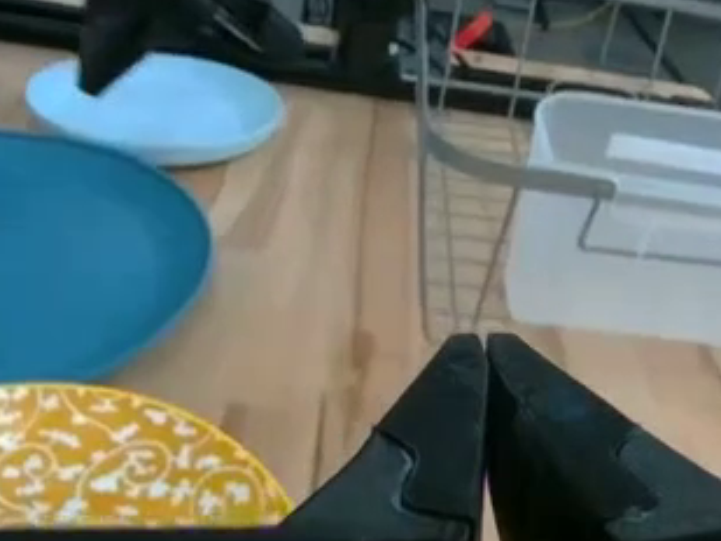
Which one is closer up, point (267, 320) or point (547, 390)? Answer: point (547, 390)
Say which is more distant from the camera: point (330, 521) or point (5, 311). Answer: point (5, 311)
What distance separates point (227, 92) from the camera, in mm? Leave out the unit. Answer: 645
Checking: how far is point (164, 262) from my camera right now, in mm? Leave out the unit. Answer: 435
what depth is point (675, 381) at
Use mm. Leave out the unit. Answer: 406
